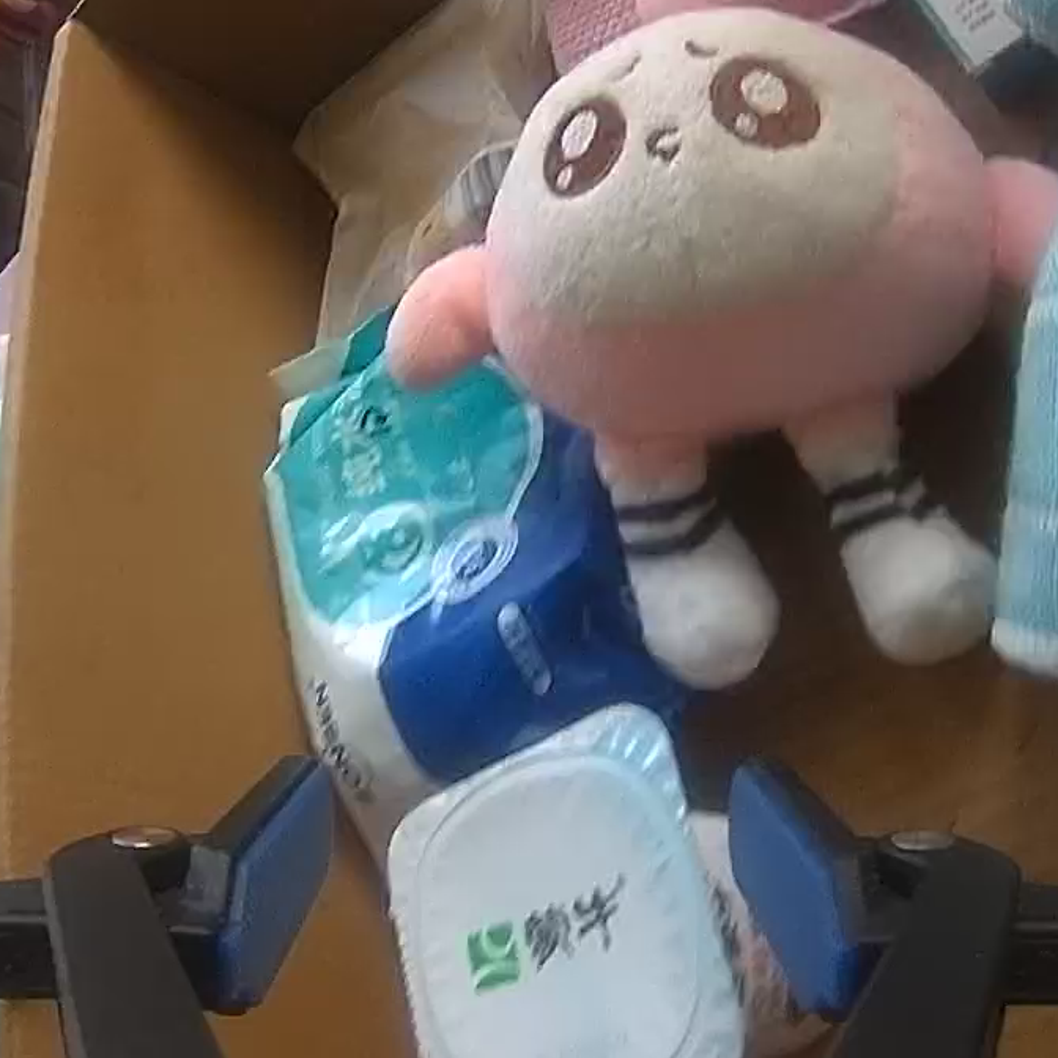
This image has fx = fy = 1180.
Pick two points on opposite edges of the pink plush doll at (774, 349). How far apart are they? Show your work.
Actual size ≈ 10.1 cm
Edge pixels: (626, 553), (948, 112)
Size in pixels = √((948 − 626)² + (553 − 112)²) = 546 px
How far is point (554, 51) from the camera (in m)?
0.289
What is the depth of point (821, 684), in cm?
22.8
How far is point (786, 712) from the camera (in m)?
0.231
